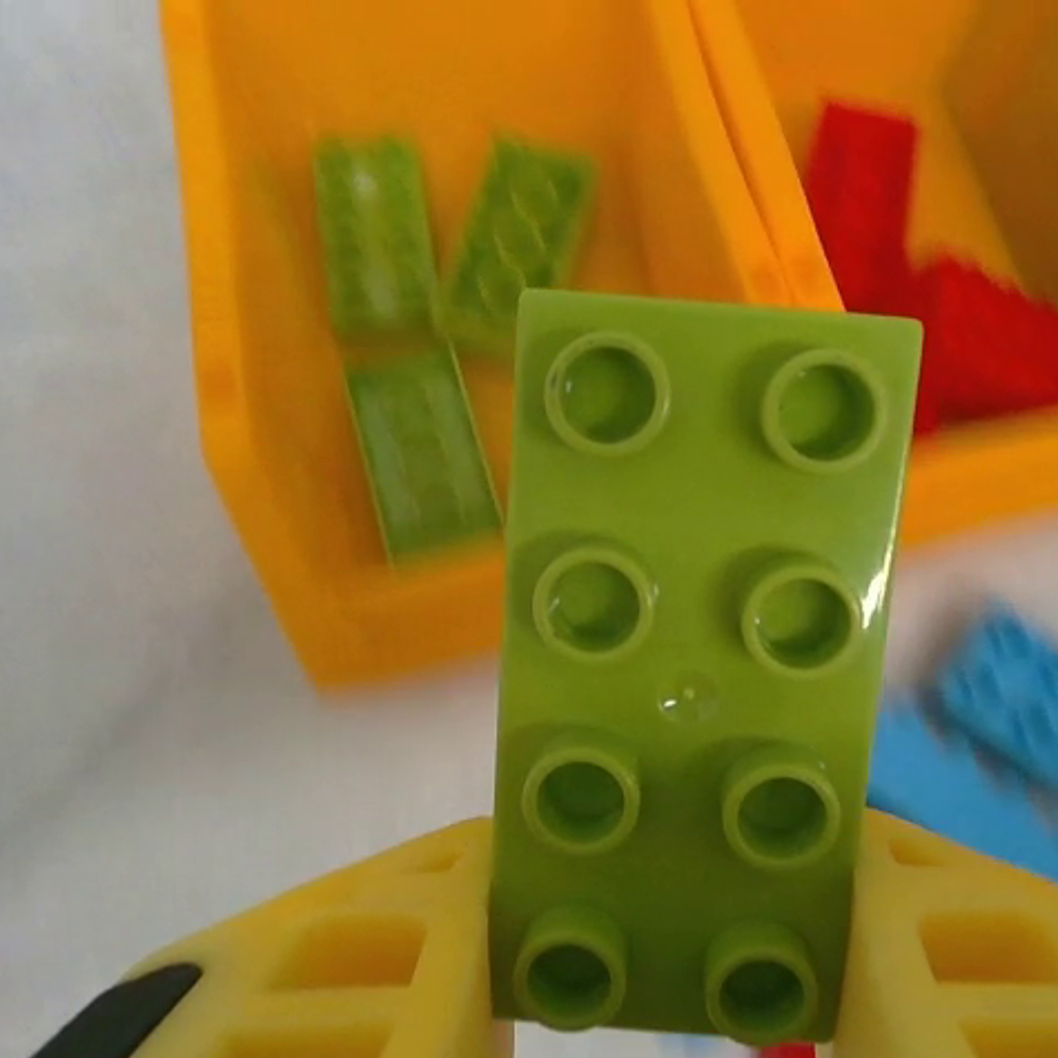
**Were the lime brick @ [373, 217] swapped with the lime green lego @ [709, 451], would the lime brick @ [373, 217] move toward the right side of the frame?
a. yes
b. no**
a.

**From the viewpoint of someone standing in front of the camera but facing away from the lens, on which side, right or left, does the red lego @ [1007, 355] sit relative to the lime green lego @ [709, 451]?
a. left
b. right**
b.

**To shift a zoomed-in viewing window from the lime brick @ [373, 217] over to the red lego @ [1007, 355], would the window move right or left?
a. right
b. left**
a.

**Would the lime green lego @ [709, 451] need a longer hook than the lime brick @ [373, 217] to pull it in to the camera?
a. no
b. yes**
a.

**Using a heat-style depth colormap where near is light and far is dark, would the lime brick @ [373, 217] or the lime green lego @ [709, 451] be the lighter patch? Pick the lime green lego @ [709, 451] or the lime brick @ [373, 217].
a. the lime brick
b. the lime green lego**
b.

